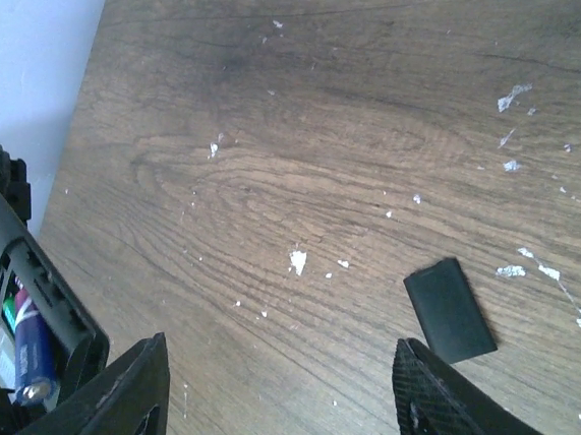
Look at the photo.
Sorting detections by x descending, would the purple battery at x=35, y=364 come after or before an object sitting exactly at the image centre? After.
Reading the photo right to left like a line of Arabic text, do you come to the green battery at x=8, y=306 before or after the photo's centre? After.
